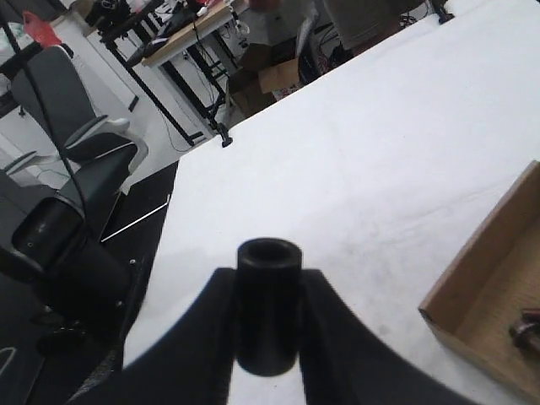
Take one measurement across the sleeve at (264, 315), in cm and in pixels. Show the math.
Actual span ≈ 3.6 cm
Edge pixels: (257, 375), (275, 238)
Span in pixels = √((275 − 257)² + (375 − 238)²) = 138 px
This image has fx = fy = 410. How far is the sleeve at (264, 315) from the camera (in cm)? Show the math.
Depth = focal length × actual span / span in pixels = 410 × 3.6 / 138 = 10.7 cm
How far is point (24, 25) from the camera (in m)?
3.10
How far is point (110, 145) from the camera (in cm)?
215.0
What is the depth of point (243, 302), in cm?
10.6
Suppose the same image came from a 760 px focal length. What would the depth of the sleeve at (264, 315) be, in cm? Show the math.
Depth = focal length × actual span / span in pixels = 760 × 3.6 / 138 = 19.8 cm
